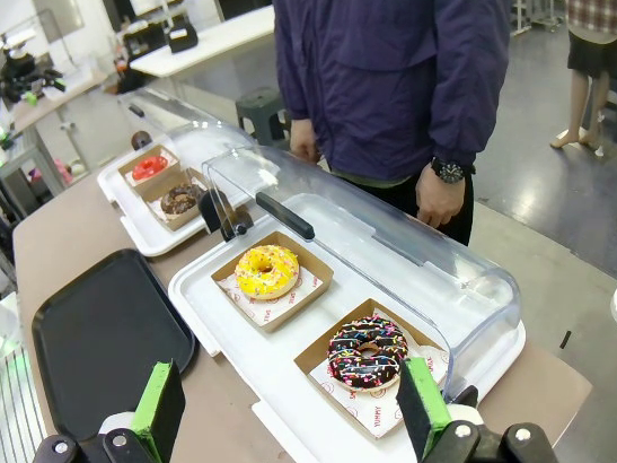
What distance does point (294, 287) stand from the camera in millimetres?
591

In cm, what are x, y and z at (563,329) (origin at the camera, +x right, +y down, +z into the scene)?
(92.9, 35.3, 126.3)

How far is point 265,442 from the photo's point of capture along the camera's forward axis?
1.408ft

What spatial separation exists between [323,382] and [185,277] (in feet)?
0.96

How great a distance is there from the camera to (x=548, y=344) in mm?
1239

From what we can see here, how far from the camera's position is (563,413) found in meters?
0.37

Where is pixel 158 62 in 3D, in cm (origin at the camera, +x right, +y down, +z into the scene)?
(-81.8, -91.9, 200.2)

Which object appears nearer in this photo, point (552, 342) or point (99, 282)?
point (99, 282)

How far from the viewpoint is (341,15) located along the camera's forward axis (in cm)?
56.8

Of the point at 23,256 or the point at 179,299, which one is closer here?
the point at 179,299

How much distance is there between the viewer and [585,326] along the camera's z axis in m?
1.24

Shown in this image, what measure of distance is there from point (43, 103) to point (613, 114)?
3647mm

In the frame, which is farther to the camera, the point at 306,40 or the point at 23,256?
the point at 23,256

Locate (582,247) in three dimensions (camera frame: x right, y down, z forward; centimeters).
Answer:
(119.8, 6.6, 151.3)

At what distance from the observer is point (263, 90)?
268.3 cm

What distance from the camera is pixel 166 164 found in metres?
0.92

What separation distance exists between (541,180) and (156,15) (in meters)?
3.83

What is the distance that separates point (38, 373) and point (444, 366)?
63.2 cm

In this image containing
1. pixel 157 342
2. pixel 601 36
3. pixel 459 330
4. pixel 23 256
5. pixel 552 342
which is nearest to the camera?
pixel 459 330

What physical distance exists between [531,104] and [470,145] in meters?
2.52

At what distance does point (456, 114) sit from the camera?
0.54m

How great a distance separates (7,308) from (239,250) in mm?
636

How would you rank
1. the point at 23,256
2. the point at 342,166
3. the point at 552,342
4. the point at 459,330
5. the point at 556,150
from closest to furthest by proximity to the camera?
the point at 459,330
the point at 342,166
the point at 23,256
the point at 552,342
the point at 556,150
